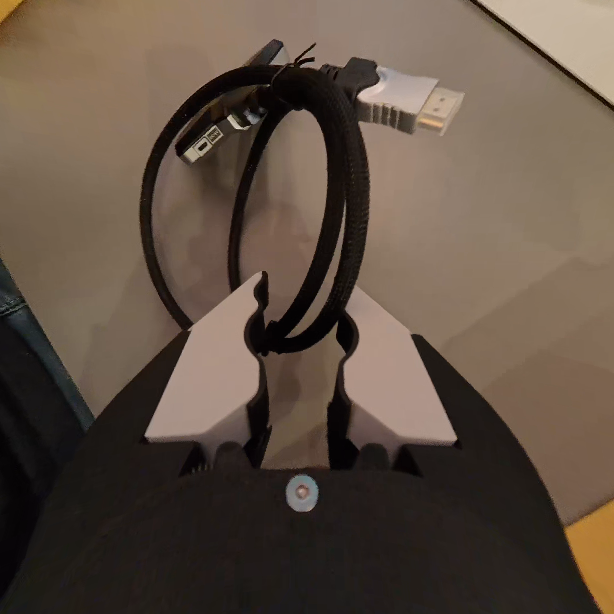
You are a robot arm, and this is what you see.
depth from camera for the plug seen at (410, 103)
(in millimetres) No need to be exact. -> 100mm
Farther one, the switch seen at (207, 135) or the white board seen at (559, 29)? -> The white board
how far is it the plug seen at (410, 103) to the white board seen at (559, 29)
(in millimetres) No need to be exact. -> 185mm
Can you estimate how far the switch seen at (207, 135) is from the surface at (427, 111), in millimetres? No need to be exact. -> 120mm
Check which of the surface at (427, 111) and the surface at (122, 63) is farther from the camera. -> The surface at (122, 63)
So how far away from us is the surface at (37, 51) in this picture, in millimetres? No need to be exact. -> 241mm
